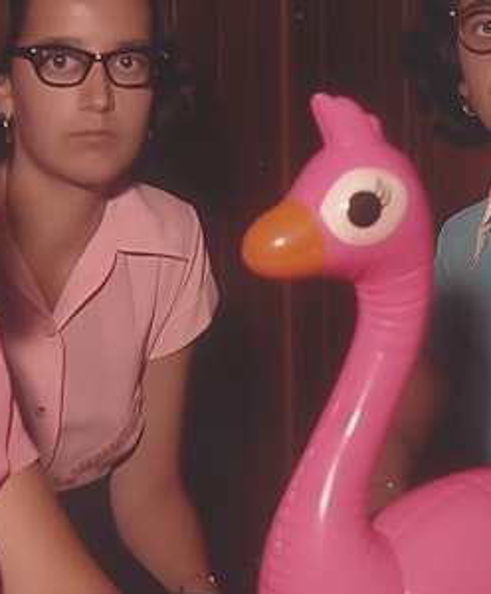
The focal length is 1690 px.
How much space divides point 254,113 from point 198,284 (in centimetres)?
75

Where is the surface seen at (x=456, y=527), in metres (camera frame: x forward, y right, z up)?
(0.78, 0.10, -0.11)

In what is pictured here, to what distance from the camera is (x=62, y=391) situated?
5.79ft

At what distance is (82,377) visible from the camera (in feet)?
5.85

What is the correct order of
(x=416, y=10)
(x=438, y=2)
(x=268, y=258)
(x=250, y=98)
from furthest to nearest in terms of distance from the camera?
1. (x=416, y=10)
2. (x=250, y=98)
3. (x=438, y=2)
4. (x=268, y=258)

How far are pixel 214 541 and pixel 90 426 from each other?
81 cm

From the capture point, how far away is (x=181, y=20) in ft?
7.76

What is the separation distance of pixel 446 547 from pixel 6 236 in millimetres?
1047

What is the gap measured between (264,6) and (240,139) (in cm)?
21

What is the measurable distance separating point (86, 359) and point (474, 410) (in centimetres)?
42

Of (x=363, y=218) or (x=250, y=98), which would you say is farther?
(x=250, y=98)

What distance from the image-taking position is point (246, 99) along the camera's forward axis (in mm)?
2544

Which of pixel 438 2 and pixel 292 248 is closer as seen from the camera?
pixel 292 248

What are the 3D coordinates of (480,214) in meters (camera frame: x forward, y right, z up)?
(1.61, 0.22, 0.08)

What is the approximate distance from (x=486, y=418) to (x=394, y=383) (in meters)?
0.79

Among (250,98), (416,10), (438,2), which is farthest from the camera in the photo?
(416,10)

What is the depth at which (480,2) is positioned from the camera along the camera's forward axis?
1.58 m

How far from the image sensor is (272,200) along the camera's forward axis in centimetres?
261

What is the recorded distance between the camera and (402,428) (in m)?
1.48

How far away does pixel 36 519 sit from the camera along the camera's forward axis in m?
1.13

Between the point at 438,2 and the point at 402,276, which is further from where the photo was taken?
the point at 438,2

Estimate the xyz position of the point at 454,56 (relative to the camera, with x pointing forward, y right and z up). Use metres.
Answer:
(1.64, 0.20, 0.23)

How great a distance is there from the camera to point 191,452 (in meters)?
2.54
